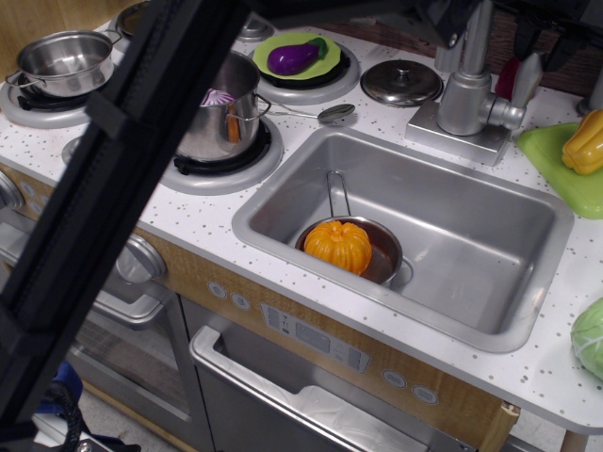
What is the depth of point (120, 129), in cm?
16.9
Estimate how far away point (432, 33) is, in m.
0.187
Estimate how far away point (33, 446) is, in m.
0.261
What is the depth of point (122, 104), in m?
0.171
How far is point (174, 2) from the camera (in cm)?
16.6
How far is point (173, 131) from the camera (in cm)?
17.9
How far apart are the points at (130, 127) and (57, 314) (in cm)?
6.5
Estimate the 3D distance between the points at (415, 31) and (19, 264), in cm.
15.3
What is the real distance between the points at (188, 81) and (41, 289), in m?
0.078
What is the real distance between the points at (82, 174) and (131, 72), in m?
0.034
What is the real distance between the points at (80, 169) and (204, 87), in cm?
4.6
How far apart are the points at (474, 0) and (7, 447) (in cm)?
21.5
